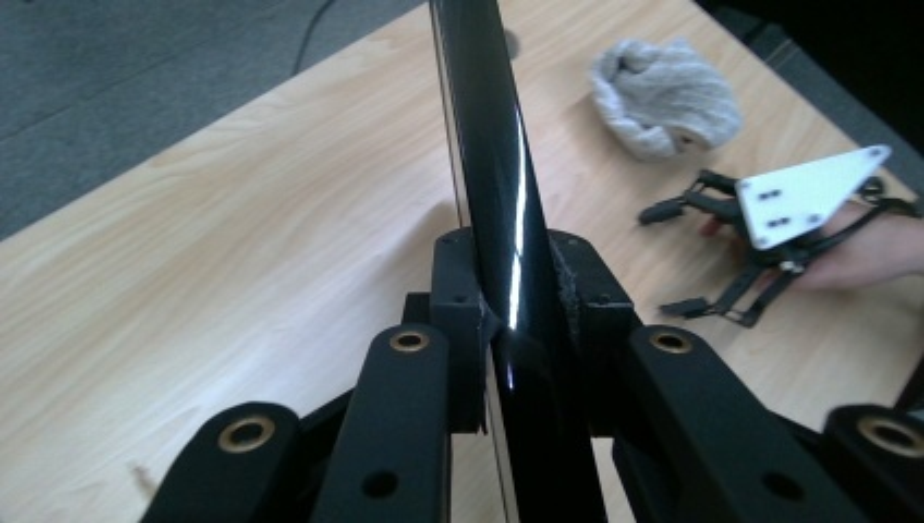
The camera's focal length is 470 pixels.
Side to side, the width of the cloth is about 0.110 metres.
